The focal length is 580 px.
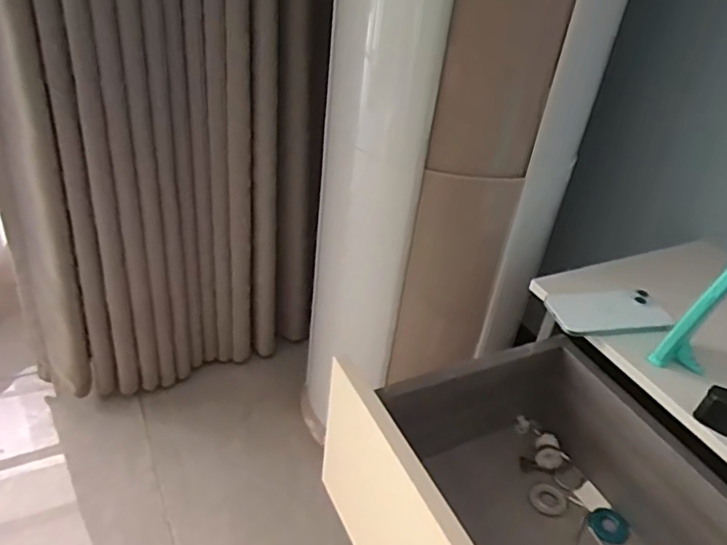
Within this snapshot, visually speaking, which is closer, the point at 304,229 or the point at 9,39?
the point at 9,39

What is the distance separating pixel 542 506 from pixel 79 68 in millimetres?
802

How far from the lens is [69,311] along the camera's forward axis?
983mm

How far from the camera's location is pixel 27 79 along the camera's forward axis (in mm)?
765

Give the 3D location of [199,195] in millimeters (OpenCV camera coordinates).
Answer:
(-275, -129, 979)

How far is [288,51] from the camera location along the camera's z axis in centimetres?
90.9

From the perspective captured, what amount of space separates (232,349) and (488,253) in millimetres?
563

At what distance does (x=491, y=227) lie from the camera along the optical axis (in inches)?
33.95

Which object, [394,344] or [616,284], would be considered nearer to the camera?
[616,284]

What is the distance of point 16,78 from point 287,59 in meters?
0.38

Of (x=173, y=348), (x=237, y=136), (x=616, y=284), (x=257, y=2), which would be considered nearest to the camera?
(x=616, y=284)

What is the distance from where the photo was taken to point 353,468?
65.6 cm

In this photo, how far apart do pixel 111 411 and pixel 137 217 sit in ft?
1.23

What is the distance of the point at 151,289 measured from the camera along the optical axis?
1008 millimetres

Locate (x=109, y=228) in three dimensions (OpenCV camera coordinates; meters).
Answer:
(-0.394, -0.069, 0.906)

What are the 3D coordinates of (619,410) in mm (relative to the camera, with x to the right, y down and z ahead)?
(296, 159, 663)

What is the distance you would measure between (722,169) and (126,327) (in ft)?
3.25

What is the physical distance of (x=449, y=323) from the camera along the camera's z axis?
0.92 m

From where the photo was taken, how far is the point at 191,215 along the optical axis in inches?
38.82

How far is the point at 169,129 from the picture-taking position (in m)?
0.89

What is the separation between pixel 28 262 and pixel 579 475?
0.87 m

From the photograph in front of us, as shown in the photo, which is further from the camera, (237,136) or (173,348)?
(173,348)

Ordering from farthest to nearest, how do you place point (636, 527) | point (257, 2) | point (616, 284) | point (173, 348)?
point (173, 348), point (257, 2), point (616, 284), point (636, 527)
